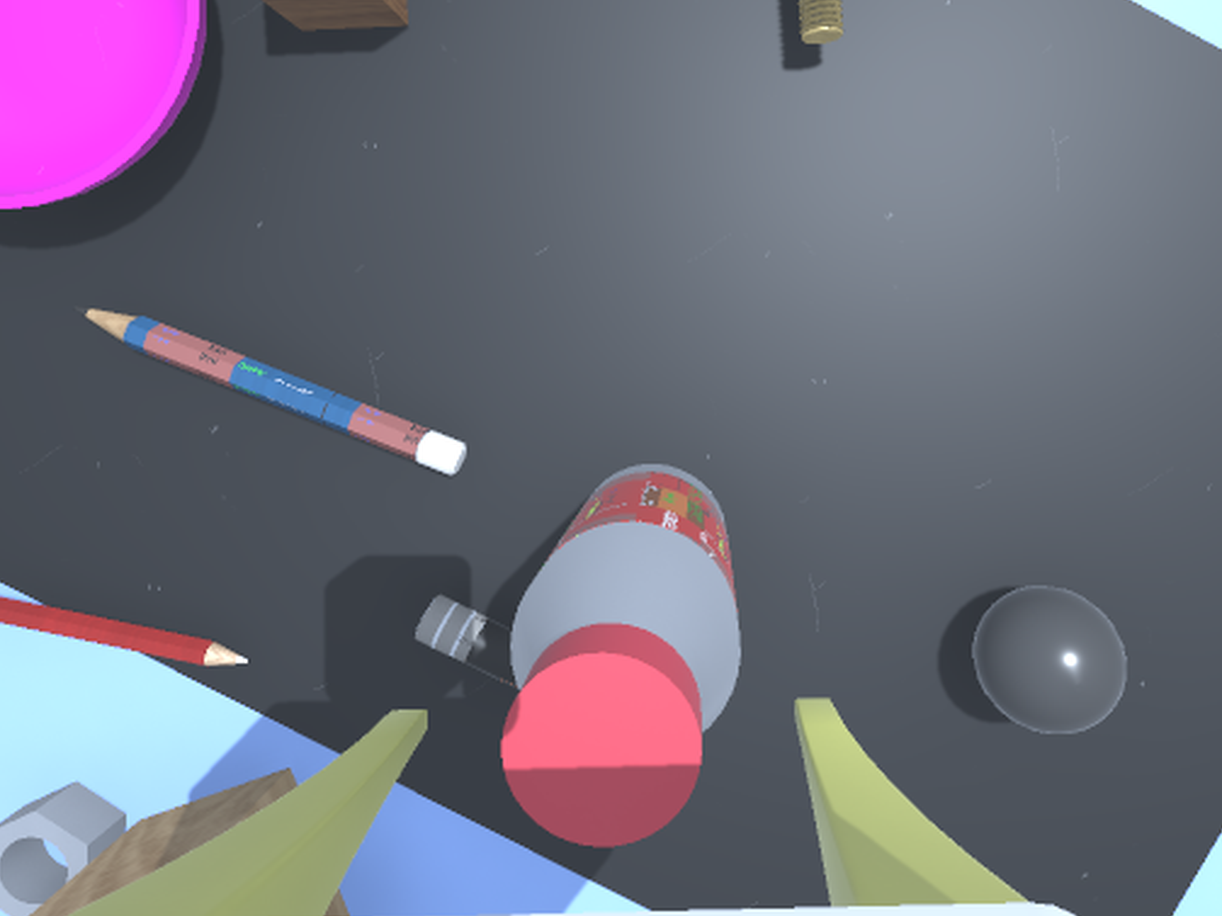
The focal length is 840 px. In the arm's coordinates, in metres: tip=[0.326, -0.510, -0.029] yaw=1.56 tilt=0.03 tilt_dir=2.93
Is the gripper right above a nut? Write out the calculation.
Nut: pixel (30, 863)
Spot straight below the gripper: (628, 638)
Error right in the picture ≈ -0.195 m
Error up in the picture ≈ -0.092 m
Picture right, in the arm's axes = (cos(yaw), sin(yaw)) = (cos(1.56), sin(1.56)) = (0.011, 1.000)
Picture up, in the arm's axes = (-sin(yaw), cos(yaw)) = (-1.000, 0.011)
Move = error right × picture right + error up × picture up = -0.195 × (0.011, 1.000) + (-0.092) × (-1.000, 0.011) = (0.090, -0.196) m
New position = tip + move = (0.326, -0.510) + (0.090, -0.196) = (0.416, -0.706) m
Distance to move = √(0.090² + (-0.196)²) = 0.216 m
Lined up (within 0.02 m)? 0.216 ≥ 0.02, so no
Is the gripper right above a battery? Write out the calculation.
Battery: pixel (467, 637)
Spot straight below the gripper: (628, 638)
Error right in the picture ≈ -0.054 m
Error up in the picture ≈ -0.022 m
Picture right, in the arm's axes = (cos(yaw), sin(yaw)) = (cos(1.56), sin(1.56)) = (0.011, 1.000)
Picture up, in the arm's axes = (-sin(yaw), cos(yaw)) = (-1.000, 0.011)
Move = error right × picture right + error up × picture up = -0.054 × (0.011, 1.000) + (-0.022) × (-1.000, 0.011) = (0.021, -0.054) m
New position = tip + move = (0.326, -0.510) + (0.021, -0.054) = (0.347, -0.564) m
Distance to move = √(0.021² + (-0.054)²) = 0.058 m
Lined up (within 0.02 m)? 0.058 ≥ 0.02, so no
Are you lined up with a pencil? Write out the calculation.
Pencil: pixel (283, 389)
Spot straight below the gripper: (628, 638)
Error right in the picture ≈ -0.105 m
Error up in the picture ≈ 0.052 m
Picture right, in the arm's axes = (cos(yaw), sin(yaw)) = (cos(1.56), sin(1.56)) = (0.011, 1.000)
Picture up, in the arm's axes = (-sin(yaw), cos(yaw)) = (-1.000, 0.011)
Move = error right × picture right + error up × picture up = -0.105 × (0.011, 1.000) + 0.052 × (-1.000, 0.011) = (-0.053, -0.104) m
New position = tip + move = (0.326, -0.510) + (-0.053, -0.104) = (0.273, -0.614) m
Distance to move = √((-0.053)² + (-0.104)²) = 0.117 m
Lined up (within 0.02 m)? 0.117 ≥ 0.02, so no
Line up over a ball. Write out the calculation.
Ball: pixel (1050, 659)
Spot straight below the gripper: (628, 638)
Error right in the picture ≈ 0.105 m
Error up in the picture ≈ -0.024 m
Picture right, in the arm's axes = (cos(yaw), sin(yaw)) = (cos(1.56), sin(1.56)) = (0.011, 1.000)
Picture up, in the arm's axes = (-sin(yaw), cos(yaw)) = (-1.000, 0.011)
Move = error right × picture right + error up × picture up = 0.105 × (0.011, 1.000) + (-0.024) × (-1.000, 0.011) = (0.025, 0.105) m
New position = tip + move = (0.326, -0.510) + (0.025, 0.105) = (0.351, -0.405) m
Distance to move = √(0.025² + 0.105²) = 0.108 m
Lined up before the move (within 0.02 m)? 0.108 ≥ 0.02, so no
